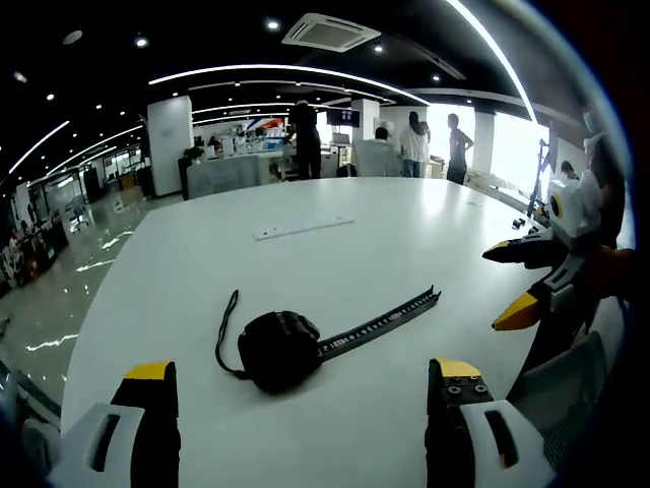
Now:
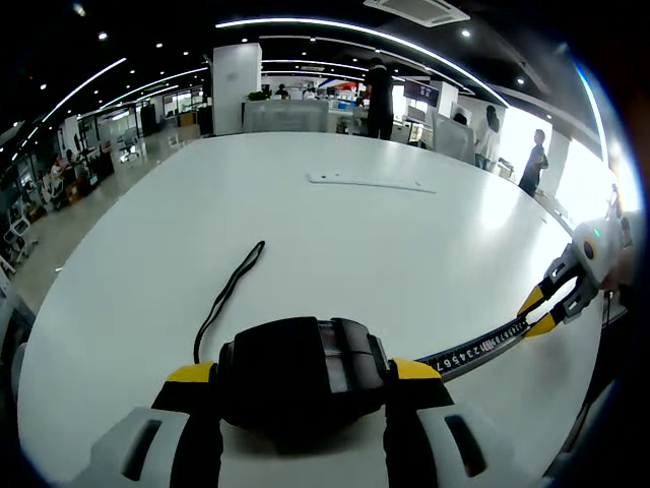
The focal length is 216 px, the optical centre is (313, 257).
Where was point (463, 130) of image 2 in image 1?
[384, 146]
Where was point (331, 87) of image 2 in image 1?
[259, 128]
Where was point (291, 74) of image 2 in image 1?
[221, 121]
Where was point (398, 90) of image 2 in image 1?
[322, 118]
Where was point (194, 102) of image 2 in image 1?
[132, 162]
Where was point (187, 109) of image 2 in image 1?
[127, 170]
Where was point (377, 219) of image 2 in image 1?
[308, 256]
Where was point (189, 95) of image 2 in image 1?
[127, 155]
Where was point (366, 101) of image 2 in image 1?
[293, 137]
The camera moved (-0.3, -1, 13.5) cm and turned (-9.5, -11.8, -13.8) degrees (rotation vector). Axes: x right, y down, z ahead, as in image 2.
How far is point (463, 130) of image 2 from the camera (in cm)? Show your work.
In image 1: (384, 146)
Lens distortion: too large to triangulate
Depth ≈ 106.2 cm
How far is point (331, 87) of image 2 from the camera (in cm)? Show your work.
In image 1: (259, 128)
Lens distortion: too large to triangulate
Depth ≈ 482.7 cm
